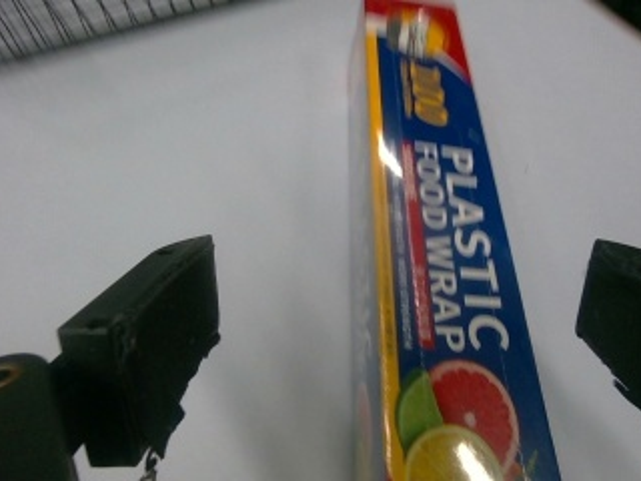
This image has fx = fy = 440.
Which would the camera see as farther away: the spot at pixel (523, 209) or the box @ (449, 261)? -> The spot at pixel (523, 209).
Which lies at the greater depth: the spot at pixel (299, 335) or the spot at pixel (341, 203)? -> The spot at pixel (341, 203).
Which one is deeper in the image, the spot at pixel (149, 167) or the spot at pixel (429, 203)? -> The spot at pixel (149, 167).
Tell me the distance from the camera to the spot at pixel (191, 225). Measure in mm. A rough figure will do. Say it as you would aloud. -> Two hundred thirteen millimetres.
